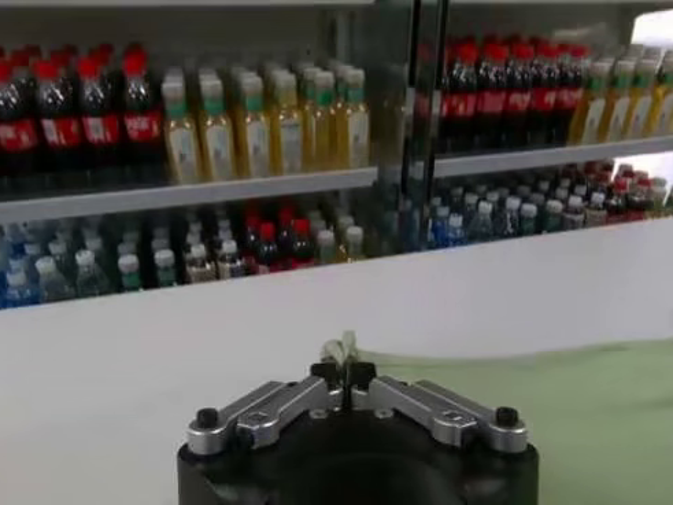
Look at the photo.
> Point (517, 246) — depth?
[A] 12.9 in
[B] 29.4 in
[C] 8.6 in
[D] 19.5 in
D
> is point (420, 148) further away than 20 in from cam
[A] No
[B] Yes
B
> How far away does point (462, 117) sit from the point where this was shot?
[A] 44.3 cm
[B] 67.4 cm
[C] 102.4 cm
C
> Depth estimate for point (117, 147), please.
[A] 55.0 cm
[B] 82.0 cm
B
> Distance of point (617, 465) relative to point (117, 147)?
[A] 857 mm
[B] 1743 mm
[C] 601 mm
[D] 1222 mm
A
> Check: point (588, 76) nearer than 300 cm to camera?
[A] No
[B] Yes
B
